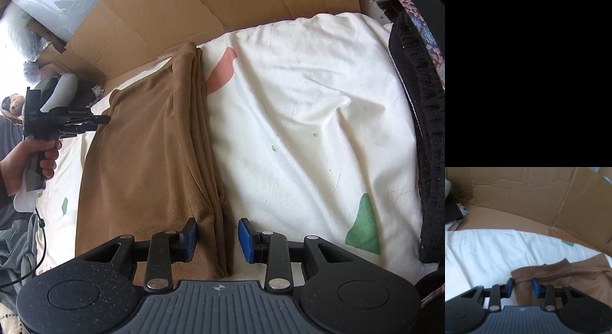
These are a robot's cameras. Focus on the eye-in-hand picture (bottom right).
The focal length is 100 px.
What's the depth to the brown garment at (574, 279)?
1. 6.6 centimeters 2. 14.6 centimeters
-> 2. 14.6 centimeters
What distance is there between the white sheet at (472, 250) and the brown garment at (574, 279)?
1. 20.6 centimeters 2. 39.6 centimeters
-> 1. 20.6 centimeters
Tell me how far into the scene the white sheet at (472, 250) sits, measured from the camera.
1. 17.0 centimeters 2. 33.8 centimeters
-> 1. 17.0 centimeters
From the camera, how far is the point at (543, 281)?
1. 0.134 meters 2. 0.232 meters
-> 1. 0.134 meters
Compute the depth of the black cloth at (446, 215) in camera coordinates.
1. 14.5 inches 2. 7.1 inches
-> 2. 7.1 inches
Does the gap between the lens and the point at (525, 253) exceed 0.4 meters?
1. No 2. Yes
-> 1. No
